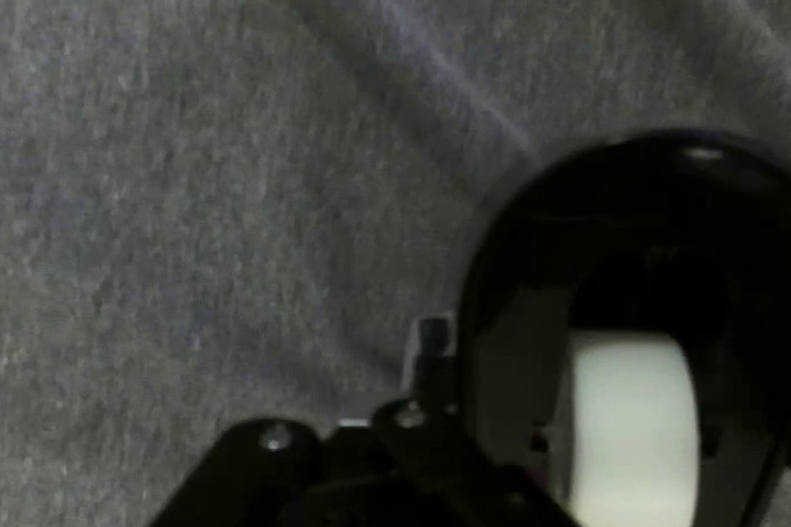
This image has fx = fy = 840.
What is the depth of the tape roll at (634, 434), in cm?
15.1
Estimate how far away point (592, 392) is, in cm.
15.0
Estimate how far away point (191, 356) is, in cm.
20.5
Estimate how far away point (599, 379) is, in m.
0.151
